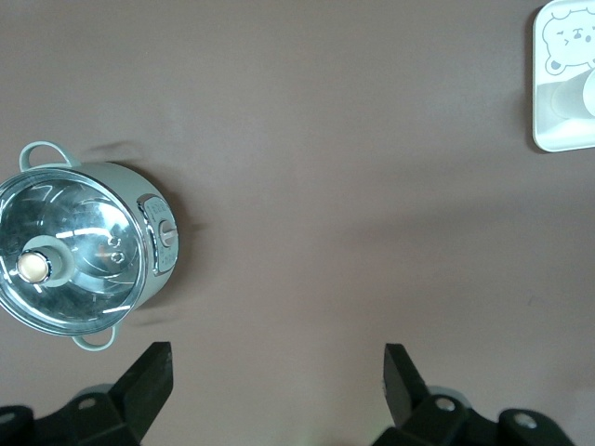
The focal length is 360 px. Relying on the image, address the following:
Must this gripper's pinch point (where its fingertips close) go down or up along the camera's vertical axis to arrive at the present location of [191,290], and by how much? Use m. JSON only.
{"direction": "down", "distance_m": 0.051}

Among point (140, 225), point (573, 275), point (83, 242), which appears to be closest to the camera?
point (140, 225)

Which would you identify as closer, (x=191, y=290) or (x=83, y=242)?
(x=83, y=242)

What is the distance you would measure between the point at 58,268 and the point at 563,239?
0.77 metres

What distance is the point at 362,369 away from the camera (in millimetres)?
662

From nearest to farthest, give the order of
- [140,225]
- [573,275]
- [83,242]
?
[140,225]
[83,242]
[573,275]

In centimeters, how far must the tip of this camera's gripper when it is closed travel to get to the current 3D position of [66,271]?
42.8

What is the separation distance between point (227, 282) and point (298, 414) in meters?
0.29

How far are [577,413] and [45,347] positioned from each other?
1.00 m

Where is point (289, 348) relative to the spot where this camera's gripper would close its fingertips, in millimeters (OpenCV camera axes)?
(-10, 161, 494)

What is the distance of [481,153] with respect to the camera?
1.910ft

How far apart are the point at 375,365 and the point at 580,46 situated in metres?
0.61

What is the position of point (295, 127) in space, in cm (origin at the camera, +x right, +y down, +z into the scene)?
(-0.9, -16.1, 58.4)

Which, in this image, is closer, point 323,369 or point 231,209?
point 231,209

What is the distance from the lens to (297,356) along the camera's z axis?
661 millimetres

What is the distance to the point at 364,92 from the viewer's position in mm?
569

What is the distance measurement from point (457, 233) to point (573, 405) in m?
0.40

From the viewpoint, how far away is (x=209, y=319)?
654mm

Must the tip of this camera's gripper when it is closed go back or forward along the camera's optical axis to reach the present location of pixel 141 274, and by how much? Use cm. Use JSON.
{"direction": "forward", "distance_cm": 34.3}

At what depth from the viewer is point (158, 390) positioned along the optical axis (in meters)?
0.14

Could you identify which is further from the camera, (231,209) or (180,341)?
(180,341)

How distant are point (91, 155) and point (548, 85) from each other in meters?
0.75

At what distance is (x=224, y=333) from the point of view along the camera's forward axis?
65.8 centimetres

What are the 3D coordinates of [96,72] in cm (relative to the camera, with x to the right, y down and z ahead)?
(-33.0, -24.9, 57.6)

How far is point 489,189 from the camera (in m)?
0.59

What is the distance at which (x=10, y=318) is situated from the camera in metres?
0.67

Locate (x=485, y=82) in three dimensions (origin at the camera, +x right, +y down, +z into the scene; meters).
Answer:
(0.291, -0.228, 0.561)
